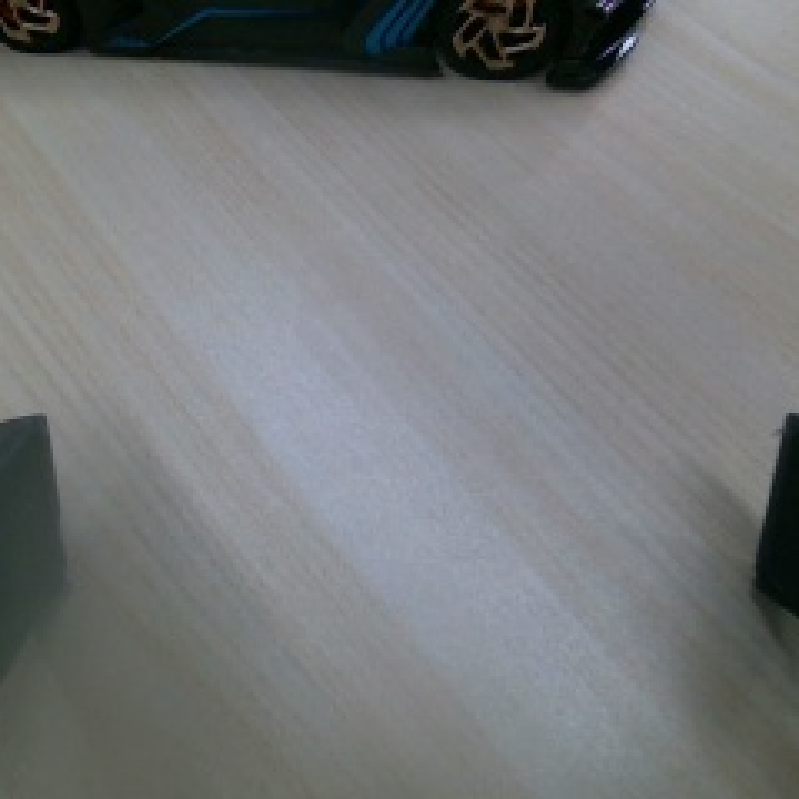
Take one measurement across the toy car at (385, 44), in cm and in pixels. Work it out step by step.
Actual span ~ 12.3 cm
Opposite edges: (8, 44), (634, 44)
Span in the image = 634 - 8 = 626 px
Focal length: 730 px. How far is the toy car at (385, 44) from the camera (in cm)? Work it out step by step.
Depth = focal length * actual span / span in the image = 730 * 12.3 / 626 = 14.3 cm
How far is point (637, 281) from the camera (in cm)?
11.7
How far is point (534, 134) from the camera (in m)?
0.133
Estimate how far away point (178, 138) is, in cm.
13.4
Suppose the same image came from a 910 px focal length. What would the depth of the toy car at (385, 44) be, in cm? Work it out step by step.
Depth = focal length * actual span / span in the image = 910 * 12.3 / 626 = 17.9 cm
